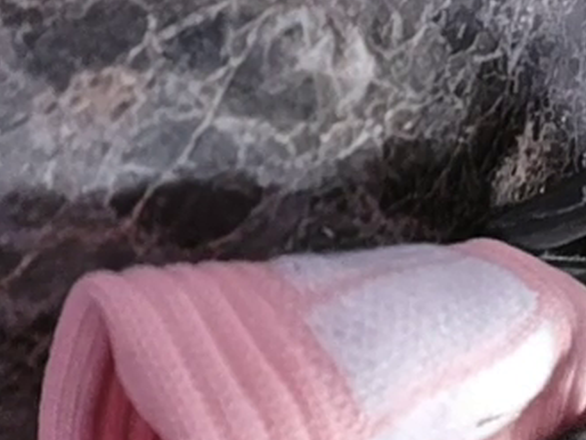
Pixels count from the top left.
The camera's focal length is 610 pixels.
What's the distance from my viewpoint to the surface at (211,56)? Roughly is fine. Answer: about 7 cm
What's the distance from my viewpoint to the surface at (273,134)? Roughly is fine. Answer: about 8 cm
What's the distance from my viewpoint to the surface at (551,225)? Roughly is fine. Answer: about 10 cm
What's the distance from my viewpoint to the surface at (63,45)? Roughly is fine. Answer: about 5 cm
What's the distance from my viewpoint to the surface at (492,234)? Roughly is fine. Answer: about 10 cm
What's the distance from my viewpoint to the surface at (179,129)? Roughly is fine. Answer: about 7 cm
